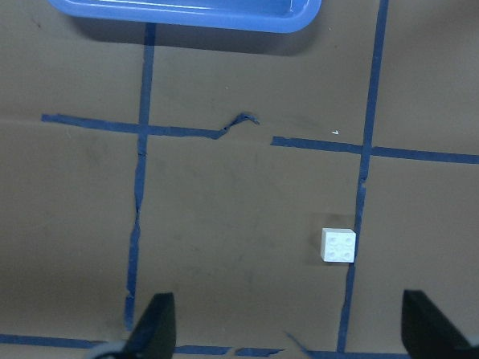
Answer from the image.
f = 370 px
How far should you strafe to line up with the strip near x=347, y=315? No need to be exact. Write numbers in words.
right by nine centimetres
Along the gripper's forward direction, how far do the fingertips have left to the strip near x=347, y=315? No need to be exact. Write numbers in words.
twenty-five centimetres
